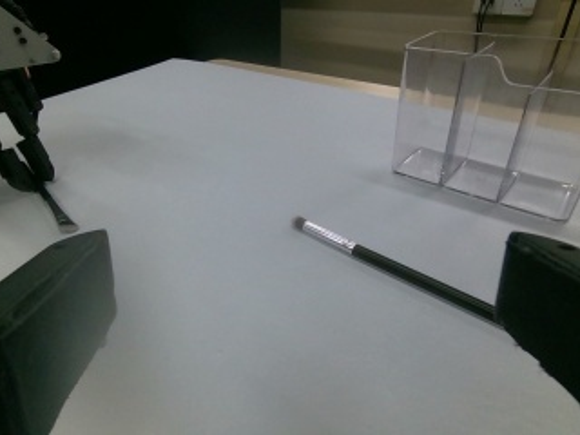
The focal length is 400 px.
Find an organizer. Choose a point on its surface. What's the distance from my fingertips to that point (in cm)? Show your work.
Where the fingertips would meet: pixel (298, 239), depth ≈ 11.2 cm
Organizer: pixel (512, 98), depth ≈ 24.2 cm
Ahead = object depth − fingertip depth = 24.2 − 11.2 = 13.0 cm
Right of the fingertips ≈ 14.2 cm
Down from the fingertips ≈ -7.9 cm
Straight-line distance = √(ahead² + right² + down²) = √(13.0² + 14.2² + (-7.9)²) = 20.8 cm
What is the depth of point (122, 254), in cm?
26.8
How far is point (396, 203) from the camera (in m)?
0.293
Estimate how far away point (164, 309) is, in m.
0.225
